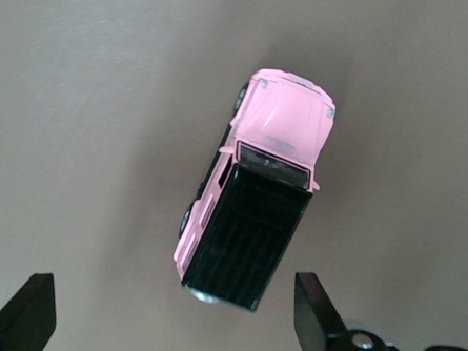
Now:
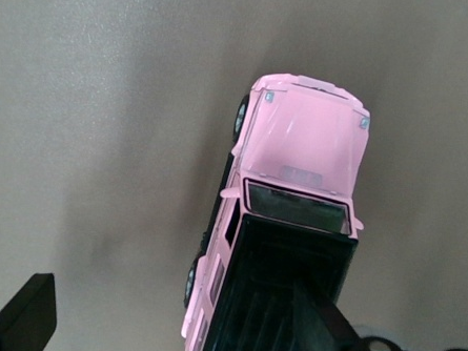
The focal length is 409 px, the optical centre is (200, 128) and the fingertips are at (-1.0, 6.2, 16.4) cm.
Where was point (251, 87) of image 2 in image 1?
[251, 77]
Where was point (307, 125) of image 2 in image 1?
[288, 109]
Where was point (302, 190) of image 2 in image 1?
[278, 155]
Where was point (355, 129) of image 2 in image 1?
[323, 117]
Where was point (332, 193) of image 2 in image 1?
[300, 161]
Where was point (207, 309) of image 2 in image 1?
[198, 232]
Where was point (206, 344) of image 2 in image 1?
[194, 255]
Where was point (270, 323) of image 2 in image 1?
[243, 243]
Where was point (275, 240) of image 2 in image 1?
[254, 185]
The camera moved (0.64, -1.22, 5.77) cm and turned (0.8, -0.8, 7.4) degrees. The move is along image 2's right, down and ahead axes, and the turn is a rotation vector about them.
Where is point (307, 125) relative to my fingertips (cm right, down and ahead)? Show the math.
In image 1: (288, 109)
Lens distortion: small
Corrected for the turn = (288, 109) rotated by (-0.8, 0.8, -7.4) degrees = (291, 103)
Shift in y = 103 − 125 = -22 px
Pixels from centre = 103 − 128 = -25 px
Depth = (focal length × move down − pixels from centre × move ahead) / shift = (409 × (-1.22) − (-25) × 5.77) / (-22) = (-498.98 − (-144.25)) / (-22) = -354.73 / (-22) = 16.1 cm
Right of the camera = (x − centre x) × depth / focal length = (307 − 200) × 16.1 / 409 = 4.2 cm
Down from the camera = (y − centre y) × depth / focal length = (125 − 128) × 16.1 / 409 = -0.1 cm
From the fingertips = (right, down, depth) − fingertips = (4.2, -0.1, 16.1) − (-1.0, 6.2, 16.4) = (5.2, -6.3, -0.3) cm
Would closing now pinch that exact spot? no
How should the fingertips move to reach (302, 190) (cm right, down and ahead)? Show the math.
In image 1: (278, 155)
Lens distortion: small
Corrected for the turn = (278, 155) rotated by (-0.8, 0.8, -7.4) degrees = (287, 150)
Shift in y = 150 − 190 = -40 px
Pixels from centre = 150 − 128 = 22 px
Depth = (focal length × move down − pixels from centre × move ahead) / shift = (409 × (-1.22) − 22 × 5.77) / (-40) = (-498.98 − 126.94) / (-40) = -625.92 / (-40) = 15.6 cm
Right of the camera = (x − centre x) × depth / focal length = (302 − 200) × 15.6 / 409 = 3.9 cm
Down from the camera = (y − centre y) × depth / focal length = (190 − 128) × 15.6 / 409 = 2.4 cm
From the fingertips = (right, down, depth) − fingertips = (3.9, 2.4, 15.6) − (-1.0, 6.2, 16.4) = (4.9, -3.8, -0.8) cm
Would closing now pinch that exact spot? no
